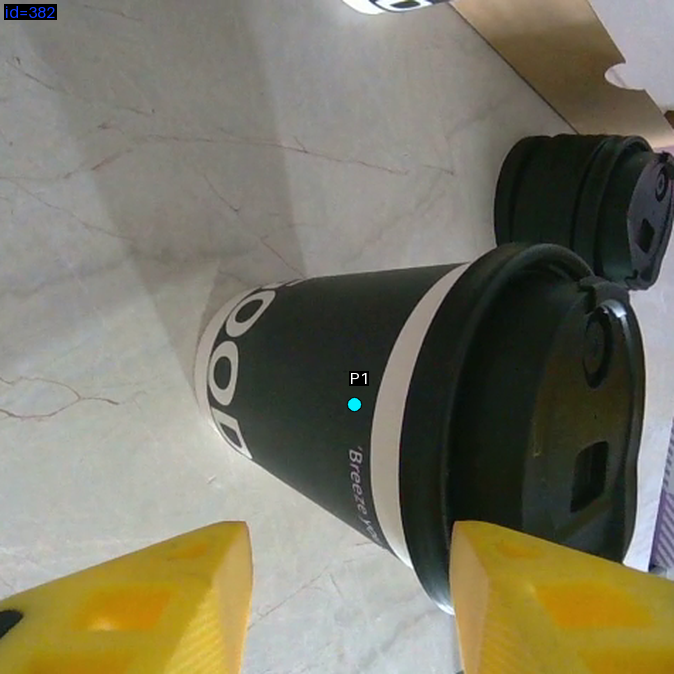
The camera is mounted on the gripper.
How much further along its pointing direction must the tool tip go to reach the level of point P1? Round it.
The along-axis distance from the fingertips to point P1 works out to 3cm.
